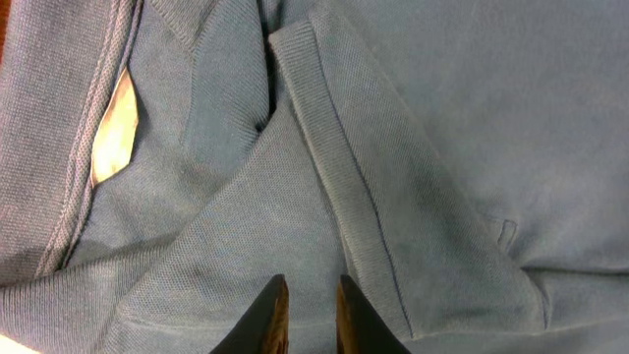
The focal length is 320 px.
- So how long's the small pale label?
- 0.048 m
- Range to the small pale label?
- 0.133 m
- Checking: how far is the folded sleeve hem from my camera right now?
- 0.149 m
